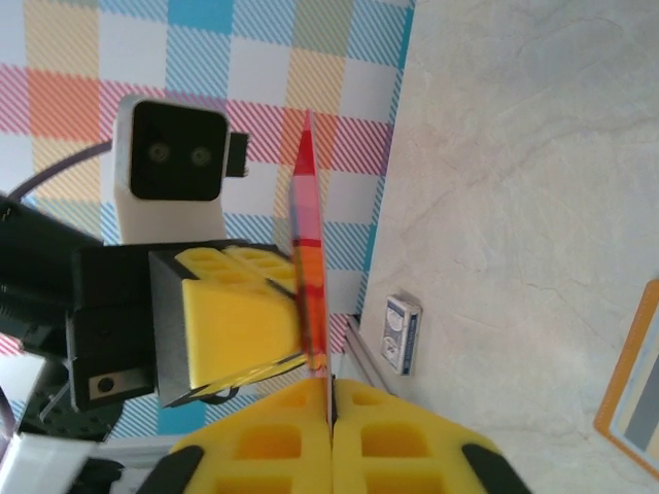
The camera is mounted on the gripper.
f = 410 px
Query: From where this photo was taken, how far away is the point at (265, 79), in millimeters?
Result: 611 mm
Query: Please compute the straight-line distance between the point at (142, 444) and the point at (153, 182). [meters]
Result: 0.668 m
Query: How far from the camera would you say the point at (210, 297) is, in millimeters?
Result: 123 mm
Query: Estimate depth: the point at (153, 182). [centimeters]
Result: 17.3 cm
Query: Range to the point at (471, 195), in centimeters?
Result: 41.5 cm
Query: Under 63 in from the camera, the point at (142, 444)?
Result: yes
